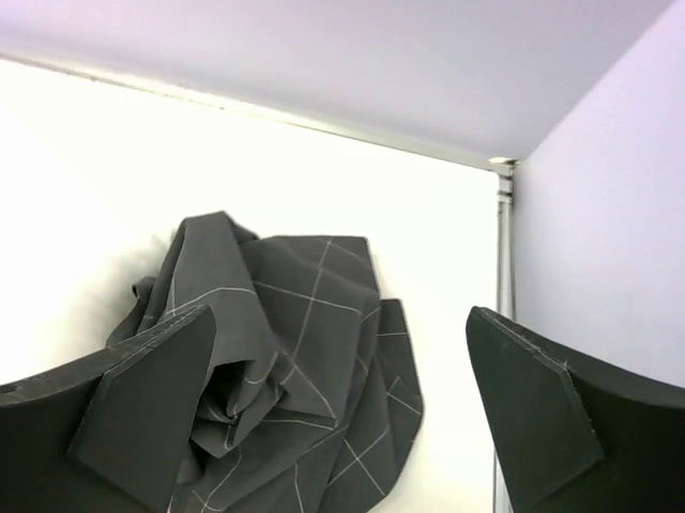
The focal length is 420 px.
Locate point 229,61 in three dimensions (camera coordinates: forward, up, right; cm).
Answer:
(55.3, 25.5, -14.4)

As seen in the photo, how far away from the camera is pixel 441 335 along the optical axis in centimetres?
51.5

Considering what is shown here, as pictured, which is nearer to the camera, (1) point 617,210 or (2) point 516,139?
(1) point 617,210

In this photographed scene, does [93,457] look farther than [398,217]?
No

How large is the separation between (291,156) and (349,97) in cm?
11.4

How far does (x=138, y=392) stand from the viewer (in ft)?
0.312

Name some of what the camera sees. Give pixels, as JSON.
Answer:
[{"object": "pillowcase", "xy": [289, 353]}]

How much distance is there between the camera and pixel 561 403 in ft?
0.273

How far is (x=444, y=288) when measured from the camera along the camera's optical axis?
1.772 feet

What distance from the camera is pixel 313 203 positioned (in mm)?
558

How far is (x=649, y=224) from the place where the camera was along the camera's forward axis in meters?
0.383

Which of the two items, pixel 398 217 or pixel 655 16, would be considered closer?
pixel 655 16

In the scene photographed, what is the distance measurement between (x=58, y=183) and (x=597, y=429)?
60.2 cm

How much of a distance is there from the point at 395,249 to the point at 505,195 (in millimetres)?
206

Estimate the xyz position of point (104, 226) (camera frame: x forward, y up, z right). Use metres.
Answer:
(0.503, 0.035, -0.282)

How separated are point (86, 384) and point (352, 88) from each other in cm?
54.9

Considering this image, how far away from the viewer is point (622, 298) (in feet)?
1.309

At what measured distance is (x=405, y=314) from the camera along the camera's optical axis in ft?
1.700
